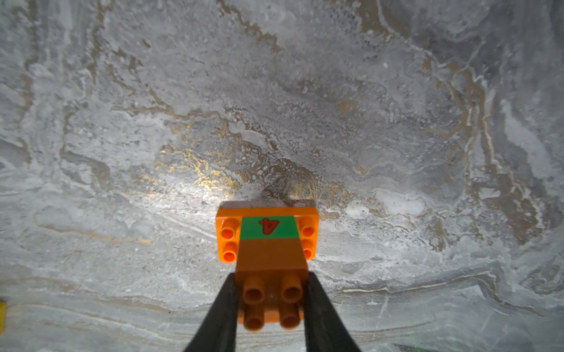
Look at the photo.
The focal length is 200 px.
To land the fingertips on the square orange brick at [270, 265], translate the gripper 0.2 cm left, 1.7 cm up and 0.4 cm back.
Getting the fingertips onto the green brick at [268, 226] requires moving 0.4 cm left, 1.5 cm up and 2.1 cm forward.
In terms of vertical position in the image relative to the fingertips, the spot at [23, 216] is further up.
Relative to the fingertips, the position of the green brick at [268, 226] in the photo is higher.
